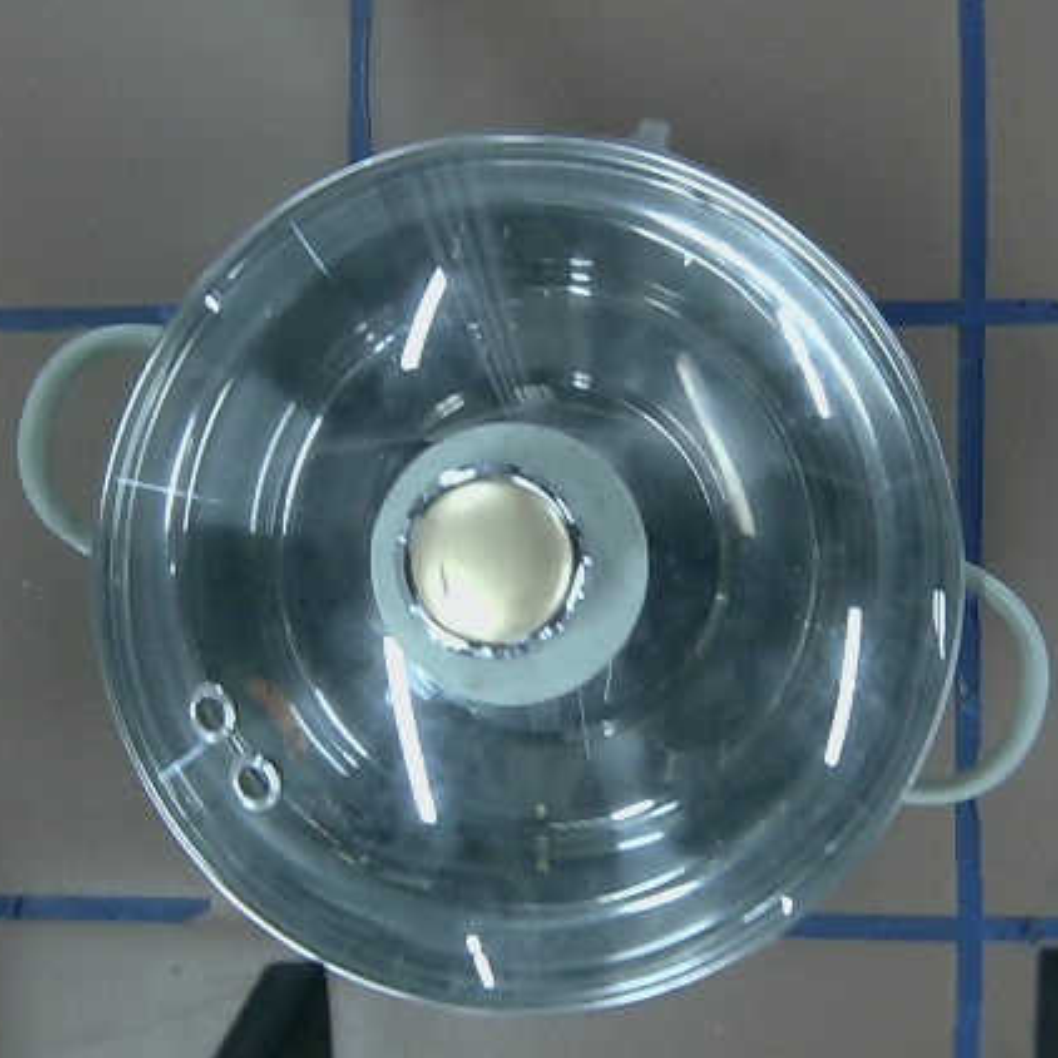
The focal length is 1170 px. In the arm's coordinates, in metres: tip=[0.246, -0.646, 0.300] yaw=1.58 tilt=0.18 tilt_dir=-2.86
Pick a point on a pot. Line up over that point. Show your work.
Pot: at (520, 540)
Going straight down, the gripper lands at: (662, 756)
Error right in the picture ≈ -0.031 m
Error up in the picture ≈ 0.069 m
Picture right, in the arm's axes = (cos(yaw), sin(yaw)) = (cos(1.58), sin(1.58)) = (-0.009, 1.000)
Picture up, in the arm's axes = (-sin(yaw), cos(yaw)) = (-1.000, -0.009)
Move = error right × picture right + error up × picture up = -0.031 × (-0.009, 1.000) + 0.069 × (-1.000, -0.009) = (-0.069, -0.032) m
Target = tip + move = (0.246, -0.646) + (-0.069, -0.032) = (0.177, -0.678) m
Distance to move = √((-0.069)² + (-0.032)²) = 0.076 m
Lined up before moving (within 0.02 m)? 0.076 ≥ 0.02, so no
